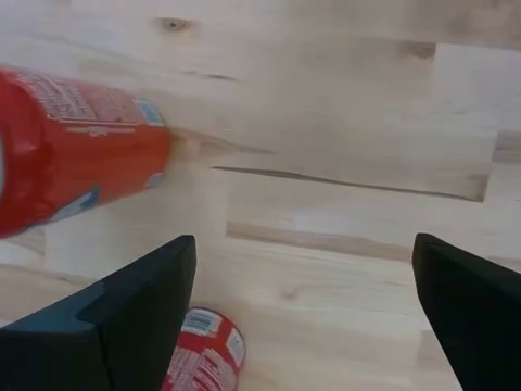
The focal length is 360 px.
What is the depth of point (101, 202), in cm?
16.7
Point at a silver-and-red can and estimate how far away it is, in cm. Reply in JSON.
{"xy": [51, 142], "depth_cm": 12.2}
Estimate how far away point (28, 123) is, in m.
0.116
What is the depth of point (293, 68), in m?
0.210
